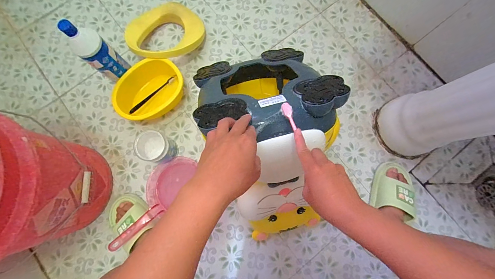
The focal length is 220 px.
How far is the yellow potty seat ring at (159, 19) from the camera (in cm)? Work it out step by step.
Endpoints: (124, 32), (205, 32)
Real span ≈ 26.3 cm
Apparent span = 205 - 124 = 81 px
Depth = focal length · real span / apparent span = 220 · 26.3 / 81 = 71.4 cm
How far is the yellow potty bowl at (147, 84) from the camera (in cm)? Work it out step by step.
Endpoints: (112, 92), (183, 92)
Real span ≈ 21.9 cm
Apparent span = 183 - 112 = 71 px
Depth = focal length · real span / apparent span = 220 · 21.9 / 71 = 67.9 cm
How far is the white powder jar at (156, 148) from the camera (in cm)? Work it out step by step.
Endpoints: (133, 147), (178, 147)
Real span ≈ 12.9 cm
Apparent span = 178 - 133 = 45 px
Depth = focal length · real span / apparent span = 220 · 12.9 / 45 = 63.1 cm
